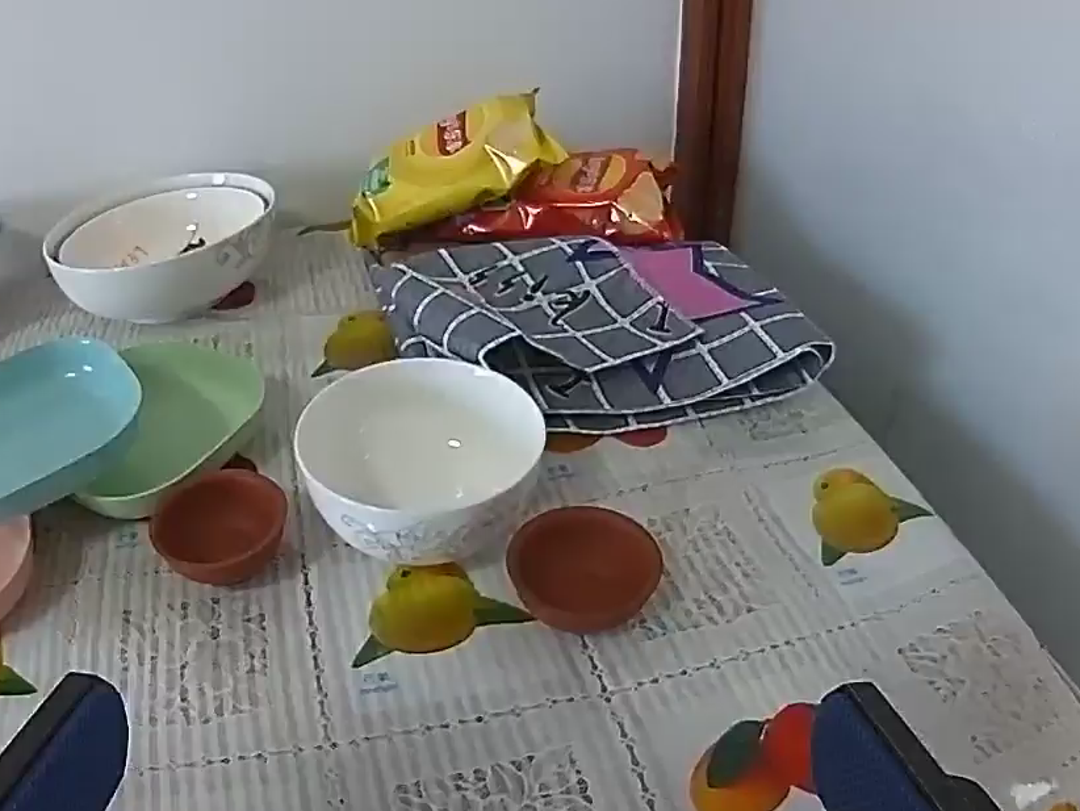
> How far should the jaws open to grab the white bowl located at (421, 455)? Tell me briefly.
Just about 4.7 inches.
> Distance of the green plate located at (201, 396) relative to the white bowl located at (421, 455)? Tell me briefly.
6.8 inches
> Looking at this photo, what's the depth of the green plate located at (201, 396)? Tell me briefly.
About 20.1 inches.
